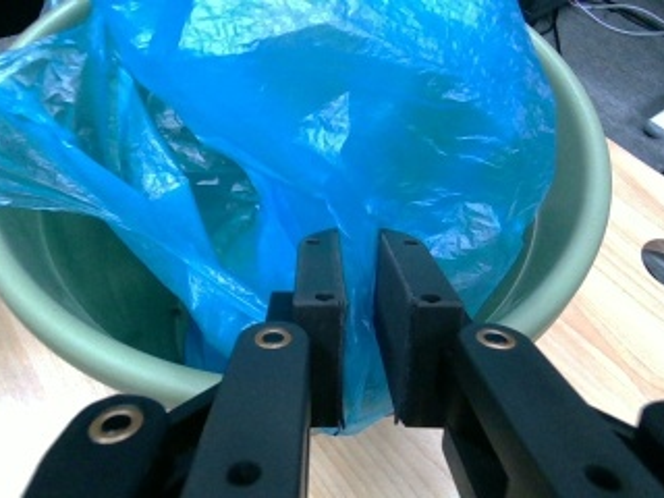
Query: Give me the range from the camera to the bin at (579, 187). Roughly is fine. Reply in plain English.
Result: It's about 15 cm away.
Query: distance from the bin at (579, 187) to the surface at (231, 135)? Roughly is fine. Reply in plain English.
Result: approx 12 cm
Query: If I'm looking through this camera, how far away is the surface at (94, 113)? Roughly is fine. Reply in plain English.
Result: 14 cm.
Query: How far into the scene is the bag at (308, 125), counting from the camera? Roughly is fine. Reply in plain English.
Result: About 13 cm from the camera.
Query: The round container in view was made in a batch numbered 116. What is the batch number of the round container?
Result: The round container's batch number is 116.
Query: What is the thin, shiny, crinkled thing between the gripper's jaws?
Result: It is a plastic bag.
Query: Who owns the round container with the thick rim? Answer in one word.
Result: Unknown
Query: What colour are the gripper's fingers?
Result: Black
